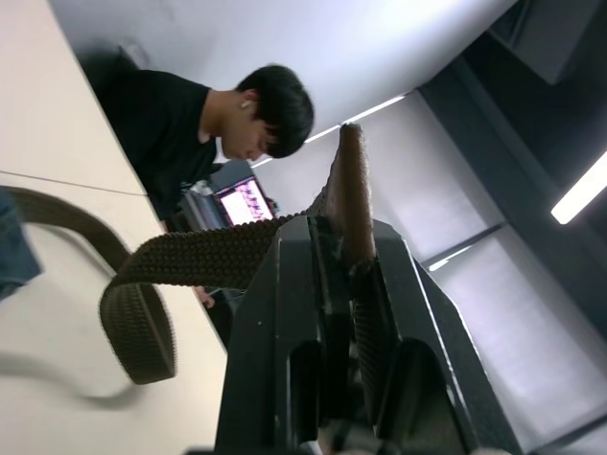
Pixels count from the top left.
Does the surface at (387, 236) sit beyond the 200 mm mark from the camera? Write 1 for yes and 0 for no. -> 0
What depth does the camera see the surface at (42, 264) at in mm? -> 276
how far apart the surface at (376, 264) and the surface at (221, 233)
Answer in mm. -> 66
